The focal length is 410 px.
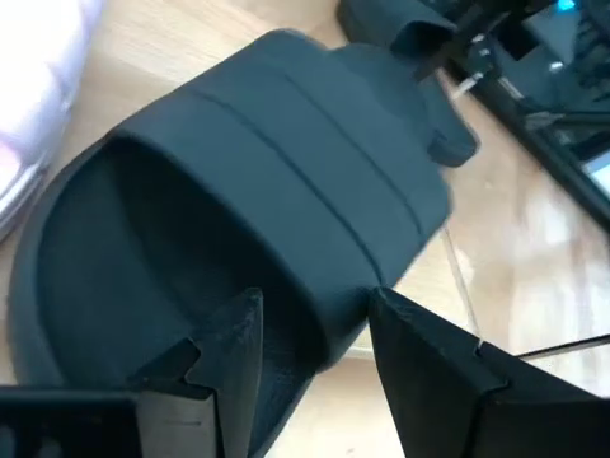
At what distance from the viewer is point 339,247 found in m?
0.116

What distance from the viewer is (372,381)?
8.97 inches

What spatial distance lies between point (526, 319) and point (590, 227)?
32.0 centimetres

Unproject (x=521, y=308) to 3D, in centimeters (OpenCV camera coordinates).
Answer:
(18.4, 6.8, 36.7)

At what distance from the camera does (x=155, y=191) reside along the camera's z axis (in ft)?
0.448

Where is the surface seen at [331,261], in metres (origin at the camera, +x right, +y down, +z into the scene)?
(0.007, 0.009, 0.113)

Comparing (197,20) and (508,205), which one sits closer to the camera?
(197,20)

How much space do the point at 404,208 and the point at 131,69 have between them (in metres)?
0.179

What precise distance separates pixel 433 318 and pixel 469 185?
37.0cm

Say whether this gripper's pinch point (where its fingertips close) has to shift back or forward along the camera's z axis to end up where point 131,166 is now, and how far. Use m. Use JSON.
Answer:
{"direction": "forward", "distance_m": 0.025}

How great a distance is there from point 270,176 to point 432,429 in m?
0.073

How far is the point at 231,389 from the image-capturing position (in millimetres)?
73

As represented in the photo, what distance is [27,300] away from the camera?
118 millimetres

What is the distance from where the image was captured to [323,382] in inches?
8.16

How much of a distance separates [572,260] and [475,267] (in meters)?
0.216

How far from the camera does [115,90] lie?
21.0cm

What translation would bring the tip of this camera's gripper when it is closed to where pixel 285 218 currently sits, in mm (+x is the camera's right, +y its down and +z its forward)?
(-6, -23, 2)

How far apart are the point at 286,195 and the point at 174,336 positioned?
2.50 inches

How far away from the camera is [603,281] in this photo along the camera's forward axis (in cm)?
52.3

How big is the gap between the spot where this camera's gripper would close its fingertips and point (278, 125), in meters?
0.054

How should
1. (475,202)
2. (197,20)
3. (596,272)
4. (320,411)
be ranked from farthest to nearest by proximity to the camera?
1. (596,272)
2. (475,202)
3. (197,20)
4. (320,411)

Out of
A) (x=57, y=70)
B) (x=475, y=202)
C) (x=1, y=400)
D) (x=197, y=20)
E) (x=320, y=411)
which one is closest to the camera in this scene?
(x=1, y=400)

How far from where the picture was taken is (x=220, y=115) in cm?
11.7

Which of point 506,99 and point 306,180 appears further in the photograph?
point 506,99

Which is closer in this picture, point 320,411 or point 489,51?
point 320,411

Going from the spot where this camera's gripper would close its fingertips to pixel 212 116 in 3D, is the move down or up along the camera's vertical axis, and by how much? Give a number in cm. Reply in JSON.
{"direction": "up", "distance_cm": 5.3}

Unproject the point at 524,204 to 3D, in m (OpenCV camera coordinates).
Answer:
(0.247, -0.028, 0.489)
